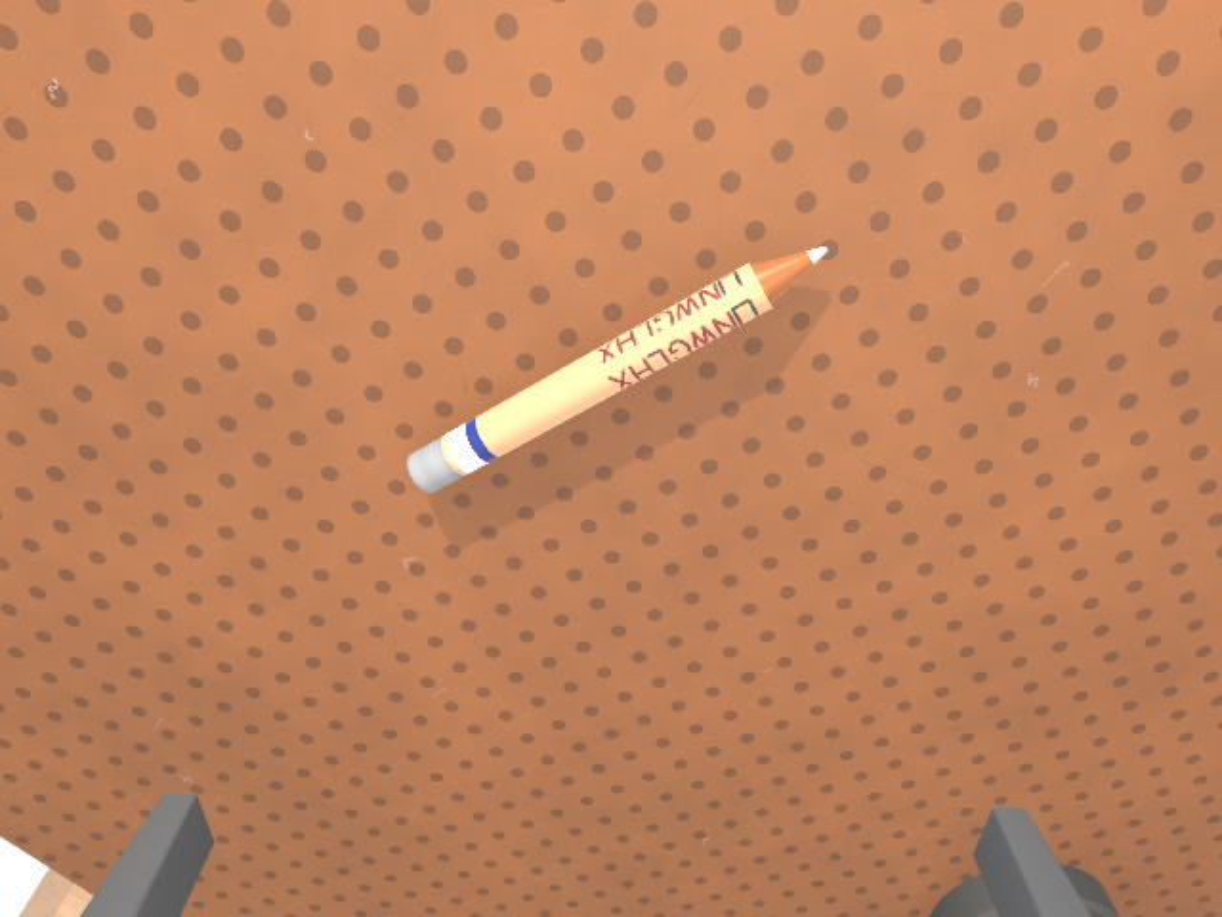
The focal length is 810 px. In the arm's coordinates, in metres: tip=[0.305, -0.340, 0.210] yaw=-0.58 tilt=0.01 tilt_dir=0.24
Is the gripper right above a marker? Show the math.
Marker: at (608, 369)
Going straight down, the gripper lands at: (602, 350)
Gap right in the image ≈ 0.002 m
Gap up in the image ≈ -0.003 m
Image right, in the arm's axes = (cos(yaw), sin(yaw)) = (cos(-0.58), sin(-0.58)) = (0.836, -0.548)
Image up, in the arm's axes = (-sin(yaw), cos(yaw)) = (0.548, 0.836)
Move = gap right * image right + gap up * image up = 0.002 * (0.836, -0.548) + (-0.003) * (0.548, 0.836) = (0.000, -0.004) m
Goal = tip + move = (0.305, -0.340) + (0.000, -0.004) = (0.305, -0.344) m
Distance to move = sqrt(0.000^2 + (-0.004)^2) = 0.004 m
Lined up (within 0.02 m)? 0.004 < 0.02, so yes
